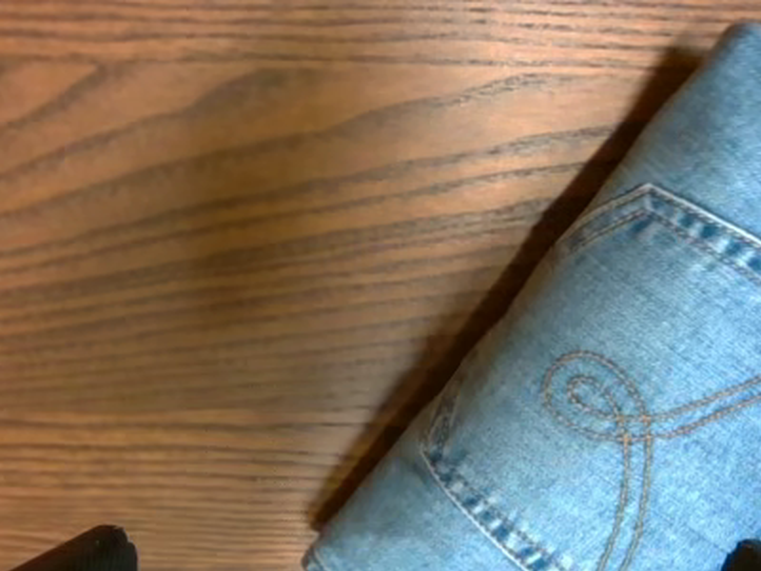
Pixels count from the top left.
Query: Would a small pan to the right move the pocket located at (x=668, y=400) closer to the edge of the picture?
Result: No.
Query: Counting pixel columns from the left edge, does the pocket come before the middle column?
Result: No.
